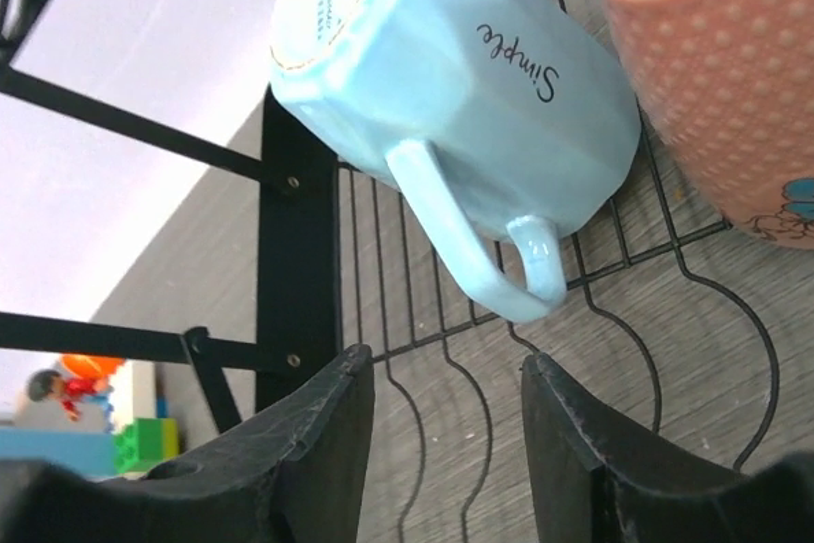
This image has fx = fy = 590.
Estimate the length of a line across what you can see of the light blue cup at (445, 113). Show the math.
Real size ≈ 7.5 cm
Opposite edges: (378, 179), (557, 5)
Size in the image = sqrt((557 - 378)^2 + (179 - 5)^2) = 250 px
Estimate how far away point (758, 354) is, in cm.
19.5
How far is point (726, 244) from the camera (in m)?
0.21
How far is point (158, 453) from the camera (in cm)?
42.0
